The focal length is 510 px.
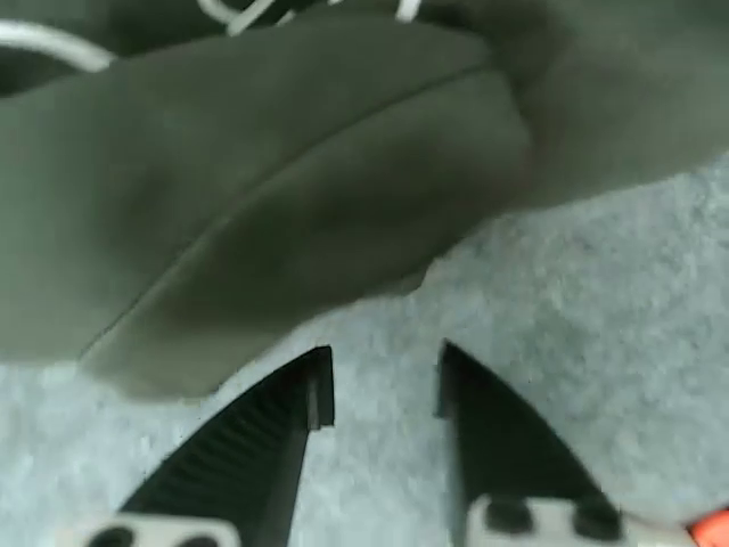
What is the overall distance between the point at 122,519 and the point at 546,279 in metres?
0.130

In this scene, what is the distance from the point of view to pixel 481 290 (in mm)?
161

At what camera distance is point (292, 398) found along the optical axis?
113 millimetres

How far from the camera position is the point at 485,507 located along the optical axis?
7.7 cm

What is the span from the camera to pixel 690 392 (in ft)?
0.542

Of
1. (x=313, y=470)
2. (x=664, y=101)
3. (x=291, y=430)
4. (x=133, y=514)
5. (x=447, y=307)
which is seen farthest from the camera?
(x=313, y=470)

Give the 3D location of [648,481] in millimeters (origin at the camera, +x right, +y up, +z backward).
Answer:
(97, -70, -174)

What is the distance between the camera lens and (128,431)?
7.16 inches

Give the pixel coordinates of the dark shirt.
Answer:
[286, 171]

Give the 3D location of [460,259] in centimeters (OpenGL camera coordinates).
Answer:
(3.0, 0.5, -15.8)

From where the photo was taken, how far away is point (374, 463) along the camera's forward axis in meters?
0.182

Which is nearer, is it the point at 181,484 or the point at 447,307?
the point at 181,484

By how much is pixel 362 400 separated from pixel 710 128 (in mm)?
127

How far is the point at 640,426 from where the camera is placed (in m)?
0.168

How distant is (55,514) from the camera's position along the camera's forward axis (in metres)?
0.196

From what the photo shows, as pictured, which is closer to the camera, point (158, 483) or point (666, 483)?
point (158, 483)

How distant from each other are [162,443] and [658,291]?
0.568ft

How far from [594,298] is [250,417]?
0.112 m
